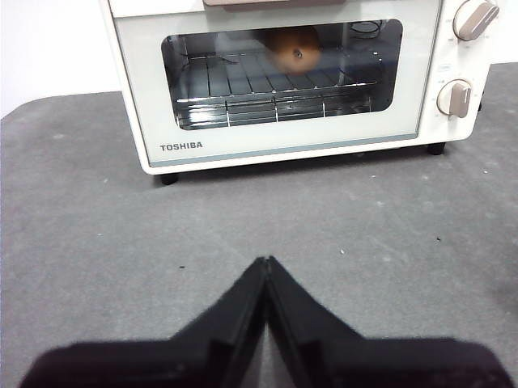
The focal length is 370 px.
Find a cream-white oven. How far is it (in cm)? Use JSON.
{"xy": [299, 138], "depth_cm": 38.6}
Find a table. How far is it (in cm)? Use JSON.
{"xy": [81, 234], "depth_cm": 34.0}
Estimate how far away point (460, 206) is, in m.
0.348
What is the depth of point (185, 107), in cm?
35.5
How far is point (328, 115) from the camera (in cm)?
37.9
